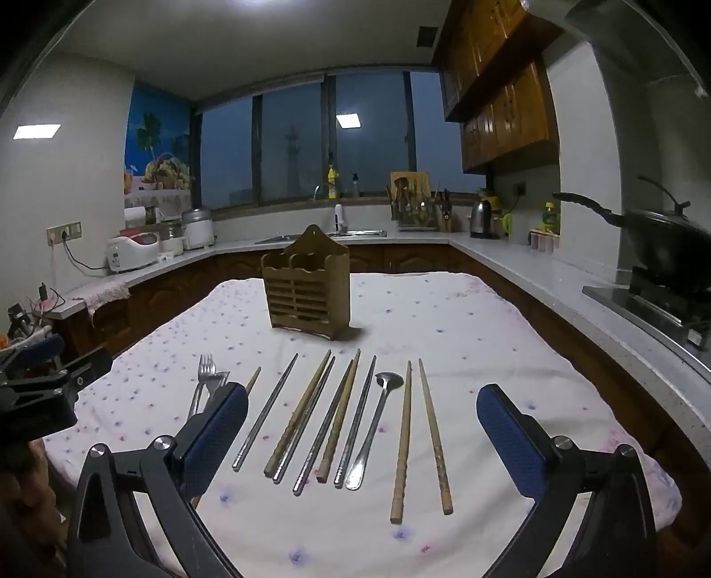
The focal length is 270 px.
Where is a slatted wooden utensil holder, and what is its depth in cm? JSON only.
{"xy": [307, 279], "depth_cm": 43.9}
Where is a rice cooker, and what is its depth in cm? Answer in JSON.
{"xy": [198, 235], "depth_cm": 169.1}
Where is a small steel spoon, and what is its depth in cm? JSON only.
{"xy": [389, 380], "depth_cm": 33.5}
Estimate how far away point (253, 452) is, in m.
0.223
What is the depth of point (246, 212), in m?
2.016
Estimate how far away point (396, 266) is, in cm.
151.8
